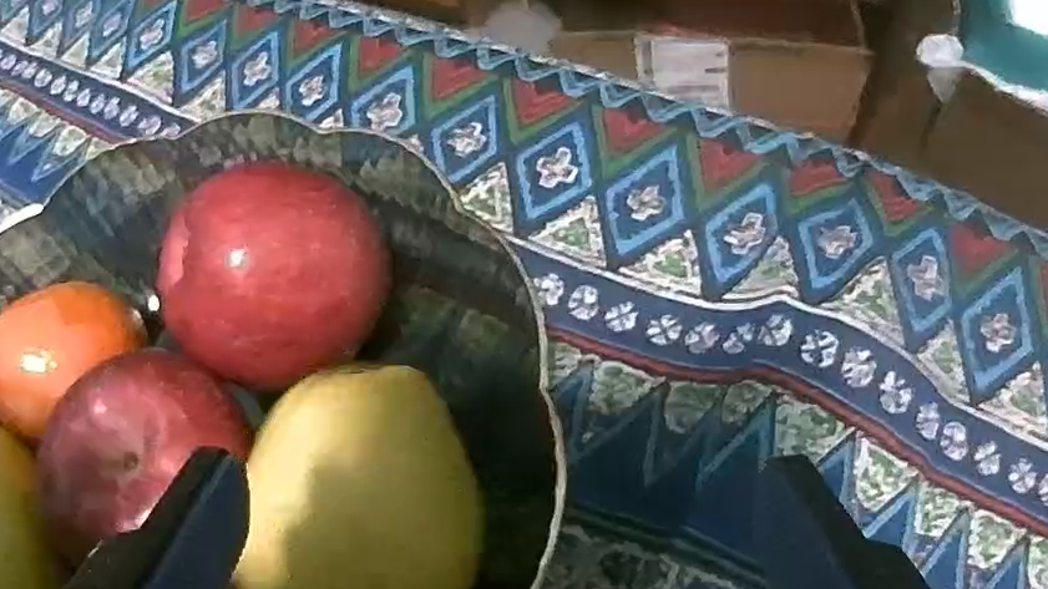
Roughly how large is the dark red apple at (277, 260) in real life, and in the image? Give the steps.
Real size ≈ 6.4 cm
Edges: (230, 379), (314, 171)
Size in the image = √((314 - 230)² + (379 - 171)²) = 224 px
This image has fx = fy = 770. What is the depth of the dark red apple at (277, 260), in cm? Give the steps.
Depth = focal length · real size / size in the image = 770 · 6.4 / 224 = 22.0 cm
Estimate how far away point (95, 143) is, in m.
0.33
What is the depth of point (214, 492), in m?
0.10
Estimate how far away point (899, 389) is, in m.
0.19
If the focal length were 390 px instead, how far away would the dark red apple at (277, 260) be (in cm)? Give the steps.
Depth = focal length · real size / size in the image = 390 · 6.4 / 224 = 11.1 cm
